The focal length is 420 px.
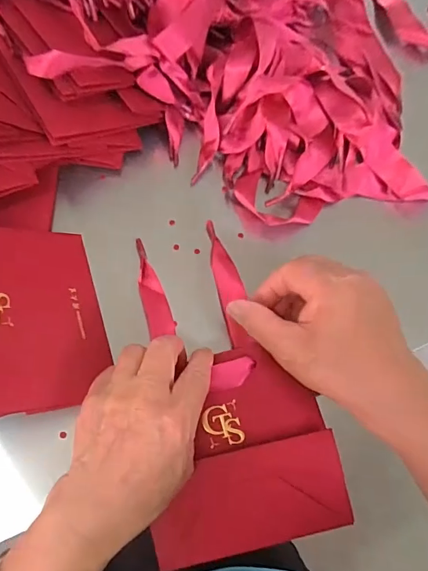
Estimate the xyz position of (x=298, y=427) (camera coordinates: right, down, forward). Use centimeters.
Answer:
(5.8, 10.3, 30.2)

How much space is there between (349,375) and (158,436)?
0.409ft

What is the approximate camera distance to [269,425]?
0.303m

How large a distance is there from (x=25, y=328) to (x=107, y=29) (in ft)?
0.894

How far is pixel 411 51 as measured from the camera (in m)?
0.483

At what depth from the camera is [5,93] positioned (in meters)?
0.324

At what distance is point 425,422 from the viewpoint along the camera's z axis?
27.1 cm

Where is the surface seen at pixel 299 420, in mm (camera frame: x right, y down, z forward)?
(59, 99, 303)

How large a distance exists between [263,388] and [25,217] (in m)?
0.230

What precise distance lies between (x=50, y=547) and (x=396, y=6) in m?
0.548

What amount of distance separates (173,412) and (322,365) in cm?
10.1

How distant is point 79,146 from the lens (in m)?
0.349

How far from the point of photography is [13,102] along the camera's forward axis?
322 millimetres

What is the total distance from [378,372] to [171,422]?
0.425 ft

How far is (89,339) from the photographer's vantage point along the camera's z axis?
0.991ft

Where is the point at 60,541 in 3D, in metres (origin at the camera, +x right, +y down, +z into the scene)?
(-0.085, 0.143, 0.203)

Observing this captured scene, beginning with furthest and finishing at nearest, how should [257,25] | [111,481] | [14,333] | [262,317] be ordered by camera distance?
[257,25]
[262,317]
[14,333]
[111,481]

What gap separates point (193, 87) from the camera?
39.6 centimetres

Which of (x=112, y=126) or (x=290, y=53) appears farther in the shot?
(x=290, y=53)

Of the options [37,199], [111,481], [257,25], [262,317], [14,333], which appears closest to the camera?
[111,481]

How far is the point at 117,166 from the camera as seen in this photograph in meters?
0.377

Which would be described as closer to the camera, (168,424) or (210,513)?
(168,424)

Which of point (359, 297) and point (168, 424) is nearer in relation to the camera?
point (168, 424)
